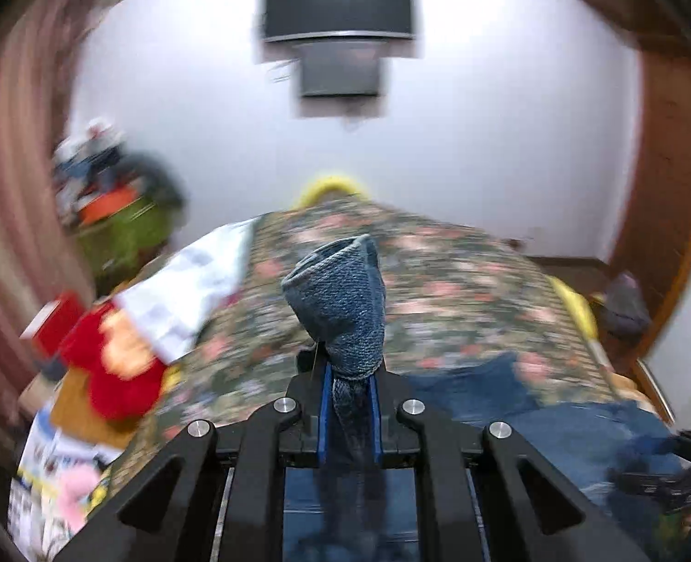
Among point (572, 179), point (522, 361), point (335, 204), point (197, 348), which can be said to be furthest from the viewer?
point (572, 179)

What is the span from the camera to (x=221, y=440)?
0.061 metres

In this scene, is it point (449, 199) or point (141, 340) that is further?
point (449, 199)

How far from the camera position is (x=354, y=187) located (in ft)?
4.690

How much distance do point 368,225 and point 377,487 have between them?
577 mm

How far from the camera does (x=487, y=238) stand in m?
0.692

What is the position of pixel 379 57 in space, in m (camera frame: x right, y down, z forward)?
(0.148, -1.015, 0.983)

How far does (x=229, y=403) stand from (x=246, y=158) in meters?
1.305

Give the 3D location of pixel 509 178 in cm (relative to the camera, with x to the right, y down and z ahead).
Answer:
(95.8, -60.1, 137.4)

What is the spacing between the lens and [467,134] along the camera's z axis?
1.248m

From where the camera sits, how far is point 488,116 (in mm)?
1177

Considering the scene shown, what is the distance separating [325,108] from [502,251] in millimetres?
1063

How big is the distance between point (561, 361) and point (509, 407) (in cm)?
15.4

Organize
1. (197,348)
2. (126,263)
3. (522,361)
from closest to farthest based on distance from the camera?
(522,361) < (197,348) < (126,263)

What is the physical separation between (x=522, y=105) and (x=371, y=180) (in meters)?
1.001

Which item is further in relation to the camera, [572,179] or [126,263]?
[572,179]

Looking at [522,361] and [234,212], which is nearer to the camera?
[522,361]

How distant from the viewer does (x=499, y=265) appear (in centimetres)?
57.8

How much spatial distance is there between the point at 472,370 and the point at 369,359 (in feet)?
0.967

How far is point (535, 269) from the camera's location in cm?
58.4

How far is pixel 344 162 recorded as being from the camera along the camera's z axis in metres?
1.354

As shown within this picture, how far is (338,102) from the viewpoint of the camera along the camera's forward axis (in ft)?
3.853

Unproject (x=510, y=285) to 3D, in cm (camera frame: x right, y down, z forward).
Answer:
(34.4, 0.9, 52.0)
